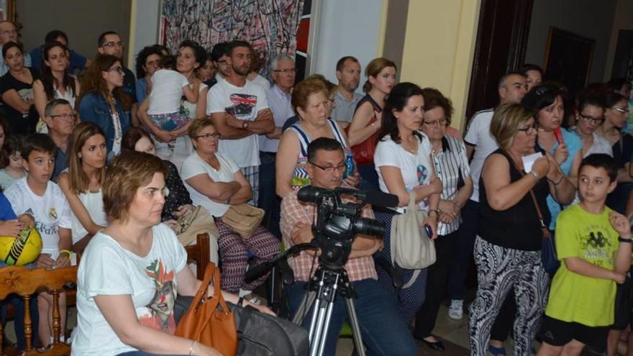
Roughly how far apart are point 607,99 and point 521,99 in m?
1.02

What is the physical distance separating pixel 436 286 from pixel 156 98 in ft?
8.37

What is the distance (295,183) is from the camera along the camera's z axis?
3.54 m

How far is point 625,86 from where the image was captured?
5.68 m

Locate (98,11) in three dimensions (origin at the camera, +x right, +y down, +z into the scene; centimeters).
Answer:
(-263, -201, 784)

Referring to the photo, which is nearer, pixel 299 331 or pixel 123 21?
pixel 299 331

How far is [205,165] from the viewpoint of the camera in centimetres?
396

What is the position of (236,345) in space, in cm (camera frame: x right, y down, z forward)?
(-27, 56, 218)

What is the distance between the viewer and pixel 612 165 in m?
3.20

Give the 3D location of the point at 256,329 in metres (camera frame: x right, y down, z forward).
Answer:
(-0.21, 0.53, 2.29)

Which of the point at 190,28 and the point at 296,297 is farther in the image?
the point at 190,28

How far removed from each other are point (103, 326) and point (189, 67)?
3.39m

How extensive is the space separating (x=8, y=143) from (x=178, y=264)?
167cm

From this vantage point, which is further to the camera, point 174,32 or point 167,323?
point 174,32

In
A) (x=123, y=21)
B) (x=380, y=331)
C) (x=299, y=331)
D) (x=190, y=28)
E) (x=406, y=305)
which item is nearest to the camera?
(x=299, y=331)

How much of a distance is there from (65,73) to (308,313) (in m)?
3.07

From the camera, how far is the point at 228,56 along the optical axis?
4793mm

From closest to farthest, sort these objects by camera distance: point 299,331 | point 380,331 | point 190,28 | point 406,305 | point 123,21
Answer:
point 299,331
point 380,331
point 406,305
point 190,28
point 123,21

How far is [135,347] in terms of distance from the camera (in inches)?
84.0

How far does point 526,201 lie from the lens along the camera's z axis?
10.8 ft

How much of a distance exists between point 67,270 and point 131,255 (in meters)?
0.35

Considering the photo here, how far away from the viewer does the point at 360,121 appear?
409 cm

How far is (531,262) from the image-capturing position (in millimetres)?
3336
